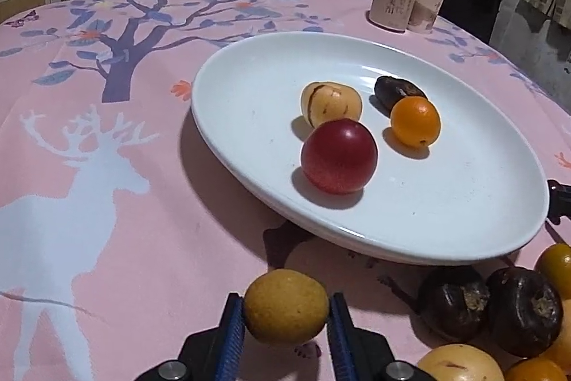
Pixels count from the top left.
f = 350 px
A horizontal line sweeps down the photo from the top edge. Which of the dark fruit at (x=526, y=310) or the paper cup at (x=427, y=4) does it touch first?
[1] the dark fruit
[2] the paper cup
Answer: 2
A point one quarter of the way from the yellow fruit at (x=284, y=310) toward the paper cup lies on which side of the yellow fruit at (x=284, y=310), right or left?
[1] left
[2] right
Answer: 2
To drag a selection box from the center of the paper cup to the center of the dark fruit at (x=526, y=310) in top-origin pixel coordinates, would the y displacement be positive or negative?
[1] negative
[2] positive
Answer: 2
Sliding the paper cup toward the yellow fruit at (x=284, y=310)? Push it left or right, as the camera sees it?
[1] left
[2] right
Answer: 1
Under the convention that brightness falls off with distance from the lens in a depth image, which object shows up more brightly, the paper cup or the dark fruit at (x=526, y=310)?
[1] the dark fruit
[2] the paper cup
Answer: 1
